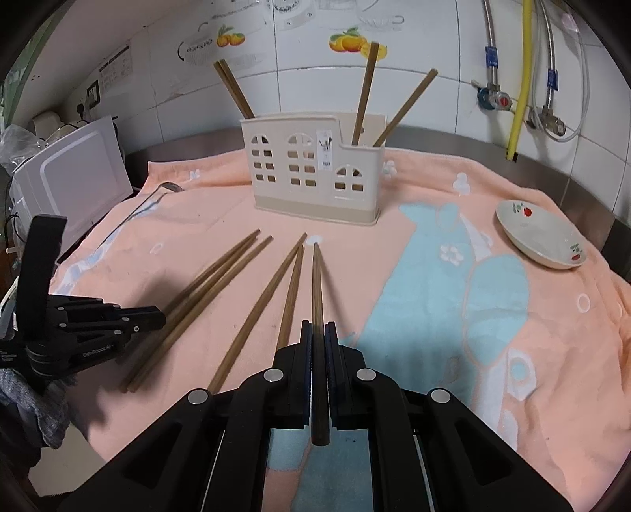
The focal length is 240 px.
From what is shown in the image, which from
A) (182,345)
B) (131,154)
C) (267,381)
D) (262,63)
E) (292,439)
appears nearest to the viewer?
(267,381)

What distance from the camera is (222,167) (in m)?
0.448

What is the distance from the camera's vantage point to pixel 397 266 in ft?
0.837

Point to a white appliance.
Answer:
(71, 177)

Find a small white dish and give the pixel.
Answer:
[540, 232]

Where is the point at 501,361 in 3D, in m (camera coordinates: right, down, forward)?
(0.162, 0.081, 0.153)

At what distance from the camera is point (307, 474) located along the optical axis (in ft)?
0.368

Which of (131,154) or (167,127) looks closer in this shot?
(167,127)

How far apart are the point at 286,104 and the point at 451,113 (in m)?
0.307

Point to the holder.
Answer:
[316,169]

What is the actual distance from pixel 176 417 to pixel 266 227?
294mm

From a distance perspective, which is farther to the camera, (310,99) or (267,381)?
(310,99)

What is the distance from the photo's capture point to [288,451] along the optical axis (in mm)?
125

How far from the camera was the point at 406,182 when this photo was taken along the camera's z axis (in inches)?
15.72

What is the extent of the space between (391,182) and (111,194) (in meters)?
0.653

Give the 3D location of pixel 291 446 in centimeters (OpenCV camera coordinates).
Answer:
(-1.5, 11.8, 12.8)

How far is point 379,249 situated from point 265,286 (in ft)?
0.453

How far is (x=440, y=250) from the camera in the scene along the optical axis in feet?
0.895

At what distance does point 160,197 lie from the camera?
0.424 metres

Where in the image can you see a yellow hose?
(526,78)

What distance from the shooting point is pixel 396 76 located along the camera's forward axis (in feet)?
0.995
